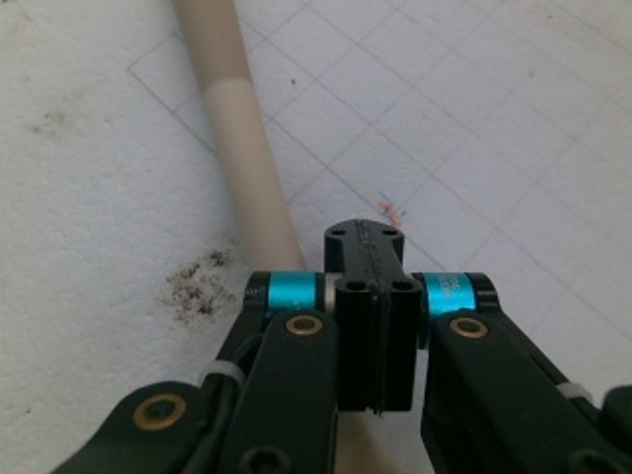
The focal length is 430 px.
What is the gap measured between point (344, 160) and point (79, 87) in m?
0.088

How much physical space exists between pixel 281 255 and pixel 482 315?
0.151 feet

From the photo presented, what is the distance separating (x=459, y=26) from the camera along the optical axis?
141 millimetres

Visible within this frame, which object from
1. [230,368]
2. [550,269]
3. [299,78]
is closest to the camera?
[230,368]

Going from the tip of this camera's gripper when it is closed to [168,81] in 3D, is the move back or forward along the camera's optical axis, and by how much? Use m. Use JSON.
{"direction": "forward", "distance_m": 0.023}

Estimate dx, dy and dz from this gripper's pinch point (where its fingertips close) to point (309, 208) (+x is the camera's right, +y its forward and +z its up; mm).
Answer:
(-12, 9, 16)

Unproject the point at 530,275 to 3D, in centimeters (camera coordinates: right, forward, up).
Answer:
(5.8, 11.5, -1.0)

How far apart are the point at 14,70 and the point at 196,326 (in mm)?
106

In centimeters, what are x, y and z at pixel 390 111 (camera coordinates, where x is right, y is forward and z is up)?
(2.3, 13.2, 3.9)

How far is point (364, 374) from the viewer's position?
77 millimetres

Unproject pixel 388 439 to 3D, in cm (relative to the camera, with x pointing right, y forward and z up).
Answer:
(1.5, 8.9, -4.2)

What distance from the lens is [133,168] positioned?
0.417ft

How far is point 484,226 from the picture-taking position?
0.393 feet

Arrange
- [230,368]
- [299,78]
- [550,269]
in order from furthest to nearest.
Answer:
1. [299,78]
2. [550,269]
3. [230,368]

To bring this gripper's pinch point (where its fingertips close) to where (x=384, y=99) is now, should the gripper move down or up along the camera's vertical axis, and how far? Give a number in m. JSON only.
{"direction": "up", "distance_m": 0.050}

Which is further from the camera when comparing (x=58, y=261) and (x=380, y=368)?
(x=58, y=261)

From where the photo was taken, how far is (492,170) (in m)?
0.125

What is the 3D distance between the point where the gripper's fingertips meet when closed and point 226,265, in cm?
3.5

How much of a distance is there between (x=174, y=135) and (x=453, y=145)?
0.084 metres

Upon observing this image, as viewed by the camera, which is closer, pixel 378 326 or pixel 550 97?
pixel 378 326

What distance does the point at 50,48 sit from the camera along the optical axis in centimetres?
14.1

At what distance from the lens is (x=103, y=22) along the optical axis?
0.144 meters

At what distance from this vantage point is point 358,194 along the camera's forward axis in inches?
4.85

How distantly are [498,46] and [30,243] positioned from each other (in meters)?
0.155

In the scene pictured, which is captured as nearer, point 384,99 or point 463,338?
point 463,338

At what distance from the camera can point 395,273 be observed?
3.13 inches
